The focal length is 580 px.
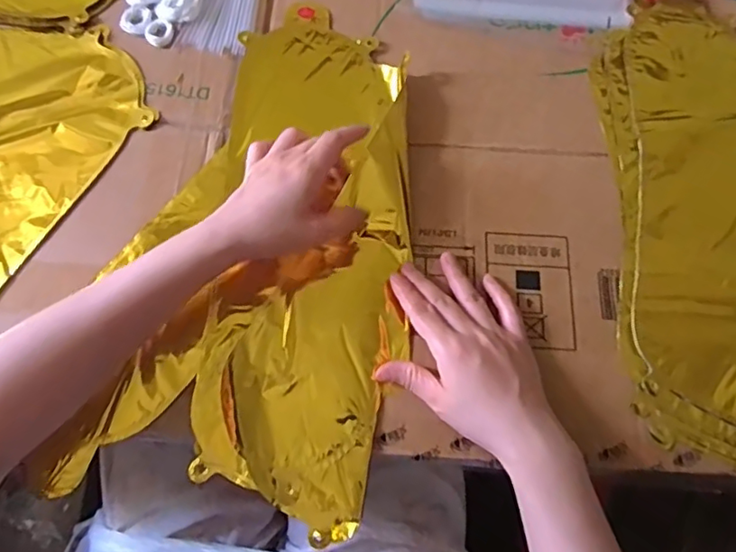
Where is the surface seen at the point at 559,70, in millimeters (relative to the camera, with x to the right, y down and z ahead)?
(171, -185, 513)

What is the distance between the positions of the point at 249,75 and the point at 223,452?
0.31 metres

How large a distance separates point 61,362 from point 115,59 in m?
0.29

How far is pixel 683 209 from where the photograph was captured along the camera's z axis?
1.538 ft

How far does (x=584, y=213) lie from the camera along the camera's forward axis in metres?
0.47

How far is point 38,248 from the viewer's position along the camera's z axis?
1.437 feet

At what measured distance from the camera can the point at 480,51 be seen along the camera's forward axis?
1.697 feet

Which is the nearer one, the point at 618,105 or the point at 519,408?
the point at 519,408

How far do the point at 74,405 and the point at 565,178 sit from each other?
1.319 ft

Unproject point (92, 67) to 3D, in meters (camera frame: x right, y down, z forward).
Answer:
(-0.242, -0.184, 0.485)

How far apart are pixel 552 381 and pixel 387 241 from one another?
6.23 inches

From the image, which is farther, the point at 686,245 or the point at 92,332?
the point at 686,245

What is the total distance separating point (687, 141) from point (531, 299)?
197 mm

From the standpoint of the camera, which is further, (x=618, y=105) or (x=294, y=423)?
(x=618, y=105)

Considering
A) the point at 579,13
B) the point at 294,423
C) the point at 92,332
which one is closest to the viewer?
the point at 92,332

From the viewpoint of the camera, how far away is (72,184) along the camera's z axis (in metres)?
0.45

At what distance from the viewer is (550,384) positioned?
1.415 ft

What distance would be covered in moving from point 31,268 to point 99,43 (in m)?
0.21

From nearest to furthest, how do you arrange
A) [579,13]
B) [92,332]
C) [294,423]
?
[92,332], [294,423], [579,13]

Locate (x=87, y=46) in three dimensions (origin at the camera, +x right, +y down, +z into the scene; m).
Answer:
(-0.252, -0.207, 0.494)

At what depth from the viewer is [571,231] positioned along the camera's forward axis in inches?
18.39

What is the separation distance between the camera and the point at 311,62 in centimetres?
49.9

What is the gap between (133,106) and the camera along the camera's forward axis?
1.559ft
